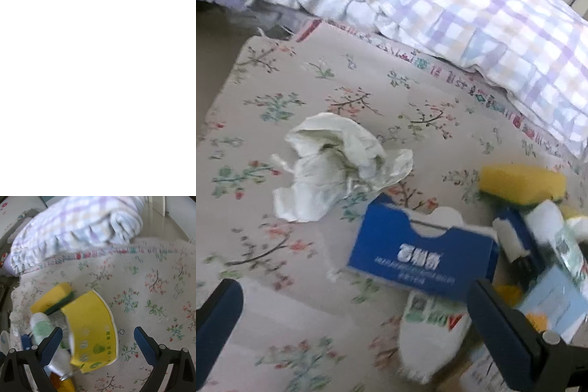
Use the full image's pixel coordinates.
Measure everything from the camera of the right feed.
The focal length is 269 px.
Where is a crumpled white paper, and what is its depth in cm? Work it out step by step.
Pixel: (339, 164)
Edges: (313, 115), (349, 195)
Size in pixels = sqrt((349 - 313)^2 + (195 - 115)^2) = 88 px
Real size ≈ 6.5 cm
Distance = focal length * real size / size in pixels = 269 * 6.5 / 88 = 19.9 cm
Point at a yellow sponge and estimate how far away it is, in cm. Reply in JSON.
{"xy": [522, 183], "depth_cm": 19.9}
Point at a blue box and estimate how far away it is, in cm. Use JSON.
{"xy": [418, 255], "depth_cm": 16.7}
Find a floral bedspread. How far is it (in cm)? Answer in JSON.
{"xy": [287, 369], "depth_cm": 14.7}
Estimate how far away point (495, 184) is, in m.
0.226
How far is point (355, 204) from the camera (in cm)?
20.9
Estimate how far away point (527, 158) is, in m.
0.295
